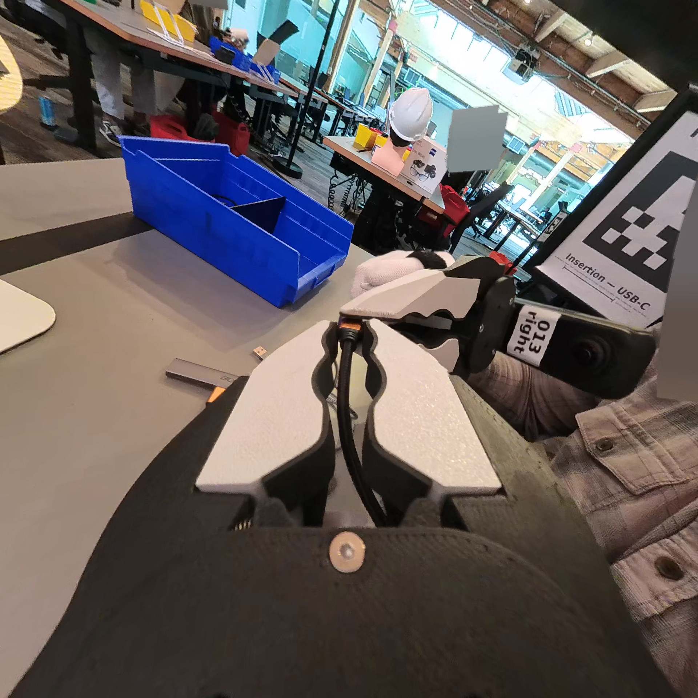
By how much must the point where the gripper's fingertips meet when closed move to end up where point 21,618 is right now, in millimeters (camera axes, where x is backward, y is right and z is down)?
(-16, -178, 157)

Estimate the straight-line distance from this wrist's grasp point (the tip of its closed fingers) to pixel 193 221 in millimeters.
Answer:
377

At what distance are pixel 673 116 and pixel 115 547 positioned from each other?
2.458 ft

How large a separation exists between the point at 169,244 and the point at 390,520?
0.462 m

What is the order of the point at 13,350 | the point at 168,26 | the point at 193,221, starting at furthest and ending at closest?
1. the point at 168,26
2. the point at 193,221
3. the point at 13,350

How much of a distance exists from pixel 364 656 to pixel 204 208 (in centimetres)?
45.2

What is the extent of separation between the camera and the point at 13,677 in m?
0.146

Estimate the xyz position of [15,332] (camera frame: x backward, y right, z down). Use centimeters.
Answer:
(-25.3, -28.8, -1.4)

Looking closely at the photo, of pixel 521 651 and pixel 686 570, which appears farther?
pixel 686 570

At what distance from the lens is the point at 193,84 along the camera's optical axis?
2.434 meters

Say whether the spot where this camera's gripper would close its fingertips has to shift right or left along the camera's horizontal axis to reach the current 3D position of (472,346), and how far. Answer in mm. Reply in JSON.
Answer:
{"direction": "right", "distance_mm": 86}

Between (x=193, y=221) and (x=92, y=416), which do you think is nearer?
(x=92, y=416)

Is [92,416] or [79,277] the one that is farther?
[79,277]

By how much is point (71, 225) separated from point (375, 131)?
218.3 cm

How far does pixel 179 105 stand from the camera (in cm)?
316.4

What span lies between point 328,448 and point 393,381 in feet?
0.096

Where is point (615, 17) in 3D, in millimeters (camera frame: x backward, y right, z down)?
(-2736, 2488, -3096)

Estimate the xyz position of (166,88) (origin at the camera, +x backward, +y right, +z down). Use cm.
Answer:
(-253.2, -158.0, -225.5)

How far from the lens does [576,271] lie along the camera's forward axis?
0.549m

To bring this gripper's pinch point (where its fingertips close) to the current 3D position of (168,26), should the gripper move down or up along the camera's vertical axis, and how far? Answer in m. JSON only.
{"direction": "up", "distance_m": 2.143}

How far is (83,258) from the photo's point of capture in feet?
1.135

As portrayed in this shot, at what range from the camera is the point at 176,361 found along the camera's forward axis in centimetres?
29.5

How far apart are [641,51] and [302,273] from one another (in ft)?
15.282

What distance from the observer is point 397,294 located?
14.5 cm

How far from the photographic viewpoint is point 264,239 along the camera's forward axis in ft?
1.229

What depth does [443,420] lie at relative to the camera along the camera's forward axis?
0.255 feet

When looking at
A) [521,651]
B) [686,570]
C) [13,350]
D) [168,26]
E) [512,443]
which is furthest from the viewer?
[168,26]
